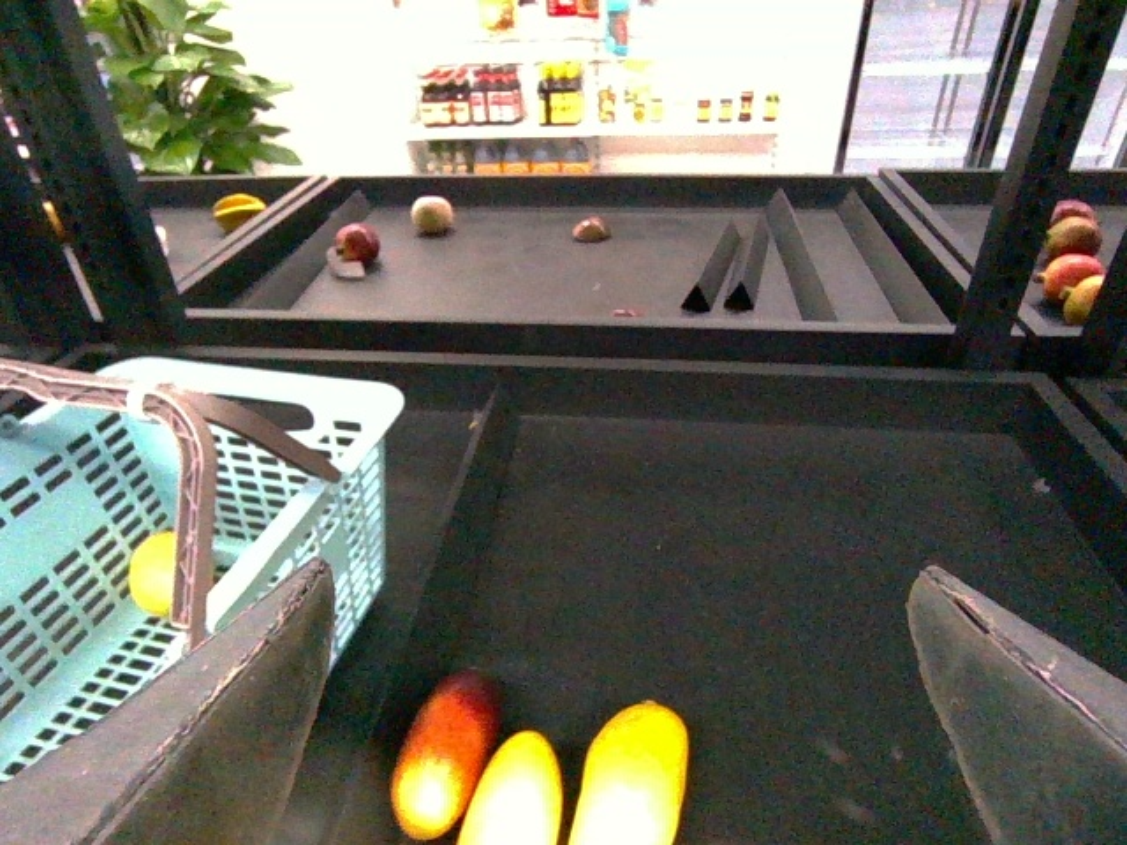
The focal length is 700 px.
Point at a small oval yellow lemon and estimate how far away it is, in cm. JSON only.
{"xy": [154, 558], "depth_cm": 53.8}
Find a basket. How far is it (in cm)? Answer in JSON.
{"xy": [95, 476], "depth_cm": 59.0}
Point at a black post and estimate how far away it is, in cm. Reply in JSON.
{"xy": [1059, 71], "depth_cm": 64.4}
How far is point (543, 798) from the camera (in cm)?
42.9
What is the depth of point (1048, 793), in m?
0.075
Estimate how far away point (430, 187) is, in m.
1.610
